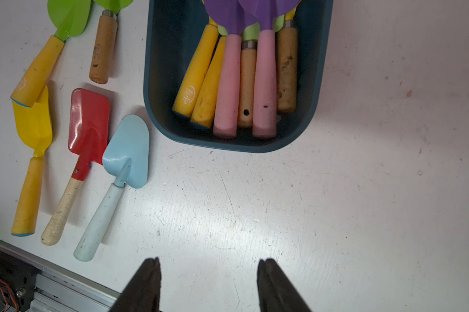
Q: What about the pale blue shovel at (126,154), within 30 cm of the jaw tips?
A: Yes
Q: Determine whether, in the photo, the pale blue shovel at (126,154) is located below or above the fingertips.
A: The pale blue shovel at (126,154) appears above the fingertips in the photo.
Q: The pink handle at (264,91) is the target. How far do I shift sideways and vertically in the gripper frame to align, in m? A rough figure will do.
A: The alignment correction needed for the pink handle at (264,91) in the gripper's frame is 0.05 m to the right and 0.04 m up.
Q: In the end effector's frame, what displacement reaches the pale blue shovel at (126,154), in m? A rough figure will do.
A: Move the gripper 0.12 m to the left, 0.05 m down and 0.20 m forward.
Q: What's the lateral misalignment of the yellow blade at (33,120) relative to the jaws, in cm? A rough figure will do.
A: Roughly 27 cm to the left.
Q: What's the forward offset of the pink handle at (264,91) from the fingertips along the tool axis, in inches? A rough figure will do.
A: Looks like 6 in.
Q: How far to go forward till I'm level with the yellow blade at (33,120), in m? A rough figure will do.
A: Around 0.24 m to go.
